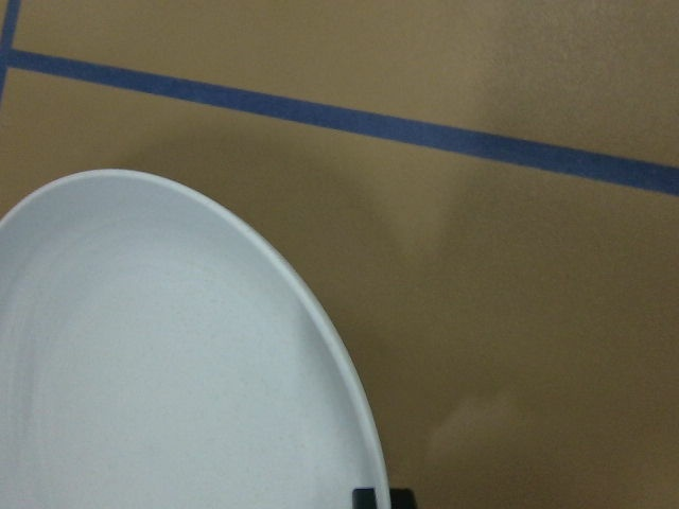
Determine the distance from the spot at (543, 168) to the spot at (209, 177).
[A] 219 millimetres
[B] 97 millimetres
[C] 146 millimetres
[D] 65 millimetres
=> C
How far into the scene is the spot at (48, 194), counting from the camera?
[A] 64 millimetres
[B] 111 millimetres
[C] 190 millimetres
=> C
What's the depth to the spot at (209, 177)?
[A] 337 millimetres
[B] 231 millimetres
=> B
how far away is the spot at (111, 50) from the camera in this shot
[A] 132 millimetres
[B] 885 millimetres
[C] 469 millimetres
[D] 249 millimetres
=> D
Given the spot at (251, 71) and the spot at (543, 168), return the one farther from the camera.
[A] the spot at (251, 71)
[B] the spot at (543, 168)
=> A
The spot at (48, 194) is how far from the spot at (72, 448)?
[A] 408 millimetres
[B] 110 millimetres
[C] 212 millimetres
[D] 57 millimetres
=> B
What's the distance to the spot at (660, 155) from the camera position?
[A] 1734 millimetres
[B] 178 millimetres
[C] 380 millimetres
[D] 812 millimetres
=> B
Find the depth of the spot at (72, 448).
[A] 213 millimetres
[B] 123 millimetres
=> A
